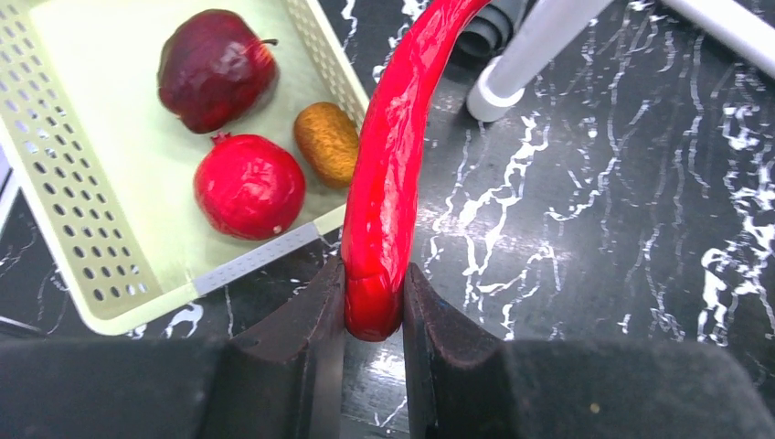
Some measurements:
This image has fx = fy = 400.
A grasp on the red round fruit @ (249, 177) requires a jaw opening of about 2.8 inches.
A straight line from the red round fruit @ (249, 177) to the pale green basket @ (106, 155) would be 5.8 inches long.
